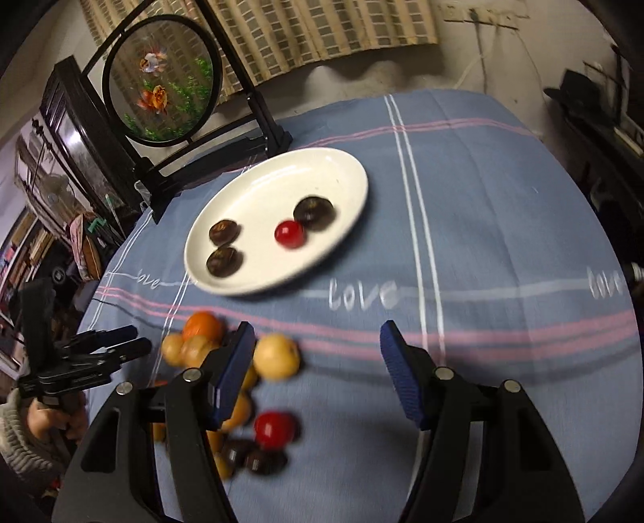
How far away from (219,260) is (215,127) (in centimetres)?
111.4

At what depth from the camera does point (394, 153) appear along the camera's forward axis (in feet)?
1.00

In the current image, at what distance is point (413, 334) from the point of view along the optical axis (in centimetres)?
17.1

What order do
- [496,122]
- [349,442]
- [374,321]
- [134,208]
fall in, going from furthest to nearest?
[134,208], [496,122], [374,321], [349,442]

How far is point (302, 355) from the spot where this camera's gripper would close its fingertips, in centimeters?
8.3

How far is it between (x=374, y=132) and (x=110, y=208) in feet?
6.11

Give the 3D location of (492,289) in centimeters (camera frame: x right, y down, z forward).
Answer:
(13.9, 2.2, 16.2)

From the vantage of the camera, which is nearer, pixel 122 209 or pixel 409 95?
pixel 409 95

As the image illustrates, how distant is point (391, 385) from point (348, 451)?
59 millimetres

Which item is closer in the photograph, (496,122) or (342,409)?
(342,409)

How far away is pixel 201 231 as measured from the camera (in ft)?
1.11

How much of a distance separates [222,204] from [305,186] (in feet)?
0.46

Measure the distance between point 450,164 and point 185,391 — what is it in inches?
12.70

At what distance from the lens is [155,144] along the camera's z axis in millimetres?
410

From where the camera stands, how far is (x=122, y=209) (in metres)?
1.32

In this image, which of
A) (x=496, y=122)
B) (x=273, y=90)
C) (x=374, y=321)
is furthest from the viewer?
(x=273, y=90)

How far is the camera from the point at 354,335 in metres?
0.19

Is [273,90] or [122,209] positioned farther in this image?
[122,209]

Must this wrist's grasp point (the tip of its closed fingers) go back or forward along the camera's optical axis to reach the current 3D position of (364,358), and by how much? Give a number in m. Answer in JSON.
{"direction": "forward", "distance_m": 0.048}

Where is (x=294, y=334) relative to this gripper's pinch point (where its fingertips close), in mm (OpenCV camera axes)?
(-23, 27, 84)

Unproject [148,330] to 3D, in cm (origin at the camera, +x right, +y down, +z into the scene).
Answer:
(-24.9, 9.9, 28.9)

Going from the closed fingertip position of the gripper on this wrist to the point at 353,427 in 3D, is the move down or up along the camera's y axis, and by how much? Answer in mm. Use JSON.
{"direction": "down", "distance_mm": 83}

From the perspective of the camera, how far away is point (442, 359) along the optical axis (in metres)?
0.15

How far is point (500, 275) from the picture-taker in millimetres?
165

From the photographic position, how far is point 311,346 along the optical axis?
201mm

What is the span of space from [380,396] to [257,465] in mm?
106

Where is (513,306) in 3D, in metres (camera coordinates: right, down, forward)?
(0.150, 0.034, 0.146)
